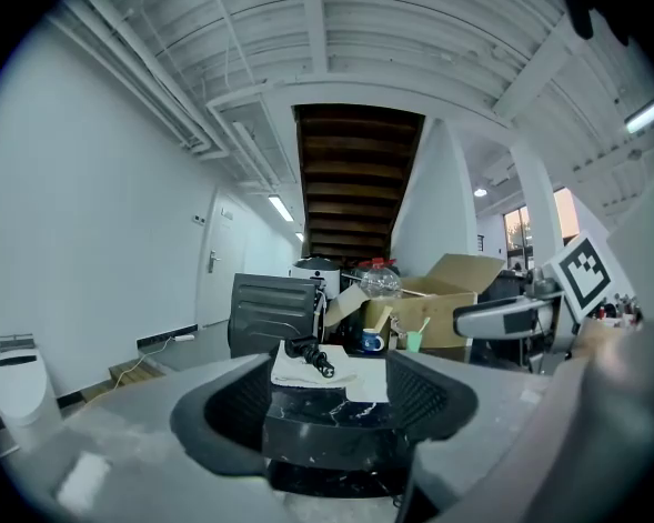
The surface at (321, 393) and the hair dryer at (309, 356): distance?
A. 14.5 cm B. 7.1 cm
A

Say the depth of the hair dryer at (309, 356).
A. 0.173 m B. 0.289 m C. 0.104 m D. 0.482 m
D

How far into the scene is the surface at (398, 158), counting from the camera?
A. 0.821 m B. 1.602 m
B

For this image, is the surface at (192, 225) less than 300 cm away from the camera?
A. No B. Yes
B

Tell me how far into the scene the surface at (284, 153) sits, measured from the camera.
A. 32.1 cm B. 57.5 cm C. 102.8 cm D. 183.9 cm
D

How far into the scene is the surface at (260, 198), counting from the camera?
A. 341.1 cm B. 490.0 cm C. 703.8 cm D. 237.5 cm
A

